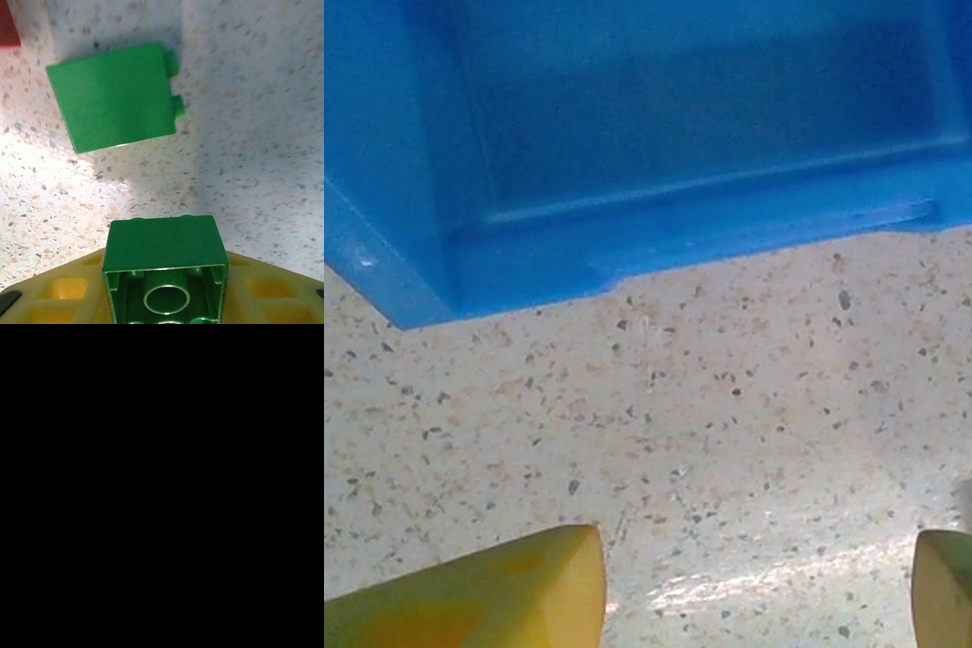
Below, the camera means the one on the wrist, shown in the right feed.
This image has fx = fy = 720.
### Give me the side offset to the translucent blue plastic tray at (x=711, y=214), measured from the fingertips. [m]
I'd say 0.010 meters to the left.

### Please report the up or down distance, in the wrist camera image, between the gripper's pointing line and the translucent blue plastic tray at (x=711, y=214). [m]
Looks like 0.022 meters up.

### How far should the end effector advance along its axis to be level with the translucent blue plastic tray at (x=711, y=214) (m)?
I'd say 0.072 meters.

